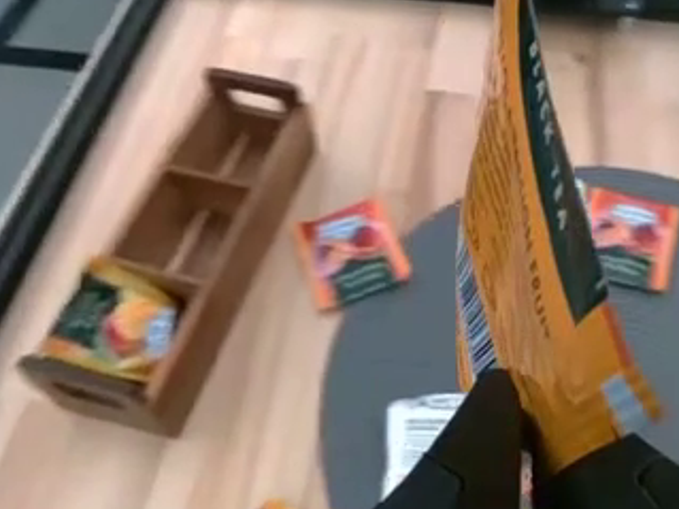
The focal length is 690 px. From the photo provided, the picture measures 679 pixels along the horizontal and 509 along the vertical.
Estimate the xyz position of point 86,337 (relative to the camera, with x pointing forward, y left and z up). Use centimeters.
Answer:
(42.8, 14.4, -4.9)

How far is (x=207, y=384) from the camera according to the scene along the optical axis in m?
0.45

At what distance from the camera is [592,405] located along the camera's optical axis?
7.9 cm

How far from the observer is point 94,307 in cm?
43.7

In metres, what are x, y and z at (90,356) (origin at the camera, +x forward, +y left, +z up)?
(0.425, 0.141, -0.060)

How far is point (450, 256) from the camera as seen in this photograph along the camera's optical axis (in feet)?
1.56

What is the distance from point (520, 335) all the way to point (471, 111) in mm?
484

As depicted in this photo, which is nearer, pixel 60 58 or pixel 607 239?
pixel 607 239

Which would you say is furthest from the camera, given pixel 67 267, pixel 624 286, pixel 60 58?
pixel 60 58

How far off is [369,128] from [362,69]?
7.0 cm

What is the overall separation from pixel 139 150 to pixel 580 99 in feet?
1.16

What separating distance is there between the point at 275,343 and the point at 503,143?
37.1 cm

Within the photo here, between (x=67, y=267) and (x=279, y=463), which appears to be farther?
(x=67, y=267)

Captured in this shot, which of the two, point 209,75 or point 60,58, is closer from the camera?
point 209,75

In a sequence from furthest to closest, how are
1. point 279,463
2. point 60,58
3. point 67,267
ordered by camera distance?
1. point 60,58
2. point 67,267
3. point 279,463

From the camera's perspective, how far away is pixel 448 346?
0.44 meters

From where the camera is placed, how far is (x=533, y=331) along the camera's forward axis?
0.09m

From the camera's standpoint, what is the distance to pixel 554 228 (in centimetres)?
8.7

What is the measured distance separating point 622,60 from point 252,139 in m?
0.32

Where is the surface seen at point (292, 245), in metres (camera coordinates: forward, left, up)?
(0.500, 0.031, 0.006)

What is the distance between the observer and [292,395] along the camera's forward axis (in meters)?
0.44

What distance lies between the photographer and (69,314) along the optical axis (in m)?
0.43

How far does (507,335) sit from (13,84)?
2084 mm
